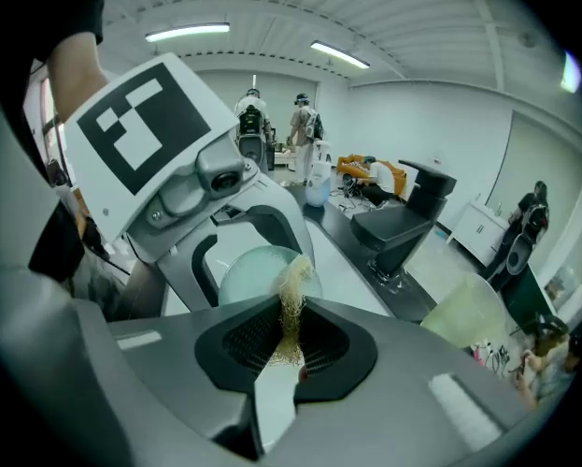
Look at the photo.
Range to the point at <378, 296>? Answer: 186 millimeters
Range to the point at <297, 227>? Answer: 125 millimeters
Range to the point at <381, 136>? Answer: 2550 millimeters
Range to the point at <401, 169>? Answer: 2361 millimeters
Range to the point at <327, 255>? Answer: 269 millimeters
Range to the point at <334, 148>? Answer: 3786 millimeters
